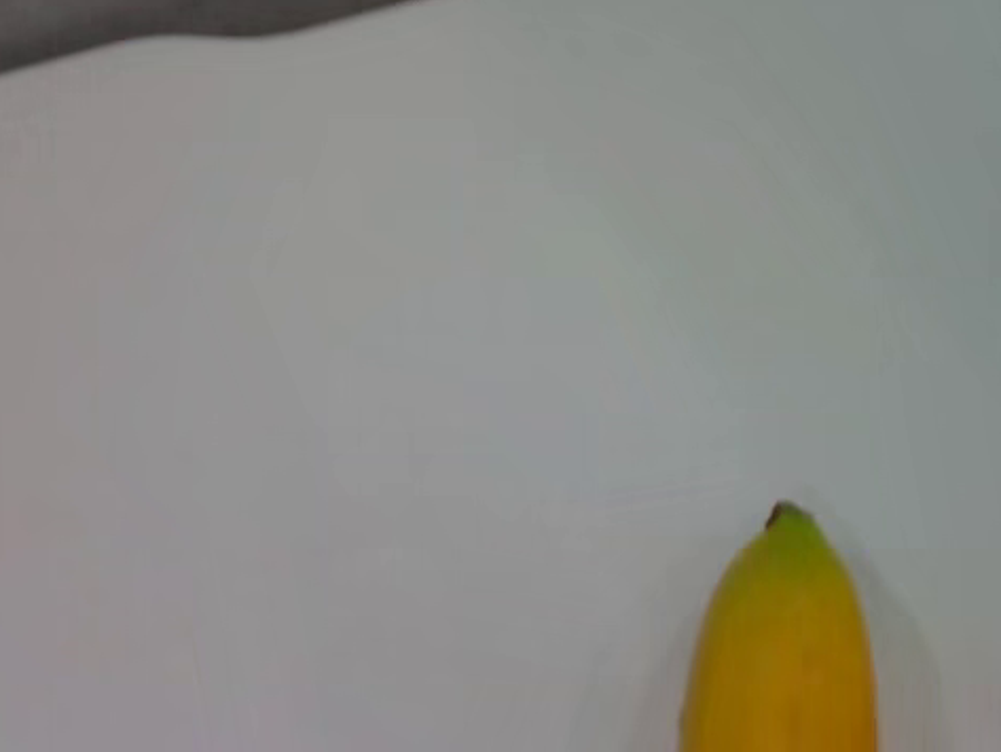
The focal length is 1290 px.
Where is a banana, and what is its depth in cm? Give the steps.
Location: (779, 678)
Edge pixels: (703, 627), (864, 627)
Apparent size = 864 − 703 = 161 px
True size ≈ 3.0 cm
Distance = focal length × true size / apparent size = 1290 × 3.0 / 161 = 24.0 cm
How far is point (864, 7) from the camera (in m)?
0.442
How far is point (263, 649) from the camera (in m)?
0.280
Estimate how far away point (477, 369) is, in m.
0.334
